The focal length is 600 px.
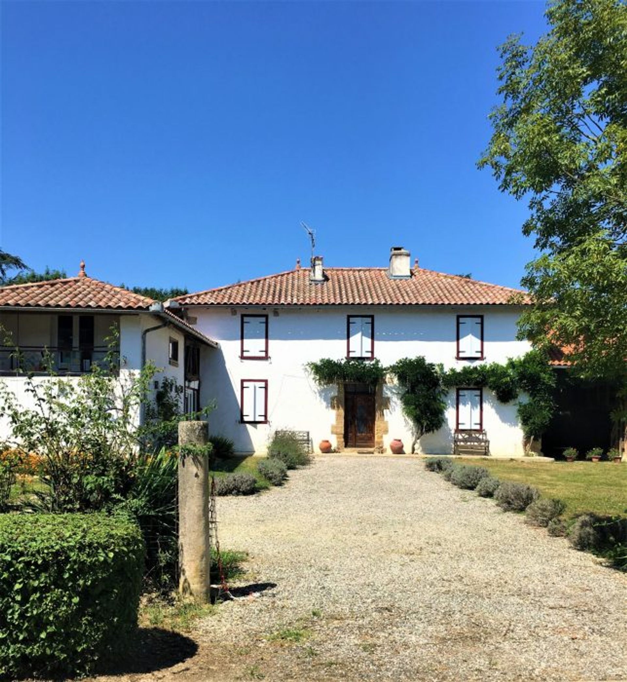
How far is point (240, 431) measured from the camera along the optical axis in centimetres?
2189

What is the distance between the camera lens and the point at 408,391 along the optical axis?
21797 mm

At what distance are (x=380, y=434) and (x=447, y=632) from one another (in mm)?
17178

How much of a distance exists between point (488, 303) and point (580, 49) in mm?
15023

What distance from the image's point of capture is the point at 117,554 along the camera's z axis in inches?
151

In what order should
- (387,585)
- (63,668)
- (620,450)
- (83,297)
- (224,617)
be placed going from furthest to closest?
(620,450)
(83,297)
(387,585)
(224,617)
(63,668)

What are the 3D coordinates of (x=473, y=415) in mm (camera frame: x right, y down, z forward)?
(5813, 2707, 21922)

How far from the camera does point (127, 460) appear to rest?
541 centimetres

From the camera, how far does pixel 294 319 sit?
2219cm

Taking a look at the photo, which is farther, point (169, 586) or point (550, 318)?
point (550, 318)

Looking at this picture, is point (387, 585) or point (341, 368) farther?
point (341, 368)

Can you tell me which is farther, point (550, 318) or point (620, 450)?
point (620, 450)

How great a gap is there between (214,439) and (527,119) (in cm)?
1448

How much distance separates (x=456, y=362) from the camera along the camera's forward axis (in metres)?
21.9

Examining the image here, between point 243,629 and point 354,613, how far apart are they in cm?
97

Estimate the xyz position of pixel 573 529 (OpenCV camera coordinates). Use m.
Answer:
(3.41, 2.46, 7.89)

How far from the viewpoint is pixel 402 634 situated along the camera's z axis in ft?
15.3

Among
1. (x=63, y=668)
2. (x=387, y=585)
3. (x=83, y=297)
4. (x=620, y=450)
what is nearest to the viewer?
(x=63, y=668)

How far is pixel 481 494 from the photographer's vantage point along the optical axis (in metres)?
12.0

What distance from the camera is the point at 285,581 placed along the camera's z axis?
6102 millimetres

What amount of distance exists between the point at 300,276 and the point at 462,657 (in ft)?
70.0

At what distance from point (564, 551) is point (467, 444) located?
47.5 feet

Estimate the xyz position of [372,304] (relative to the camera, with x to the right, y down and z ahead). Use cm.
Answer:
(212, -133, 2167)
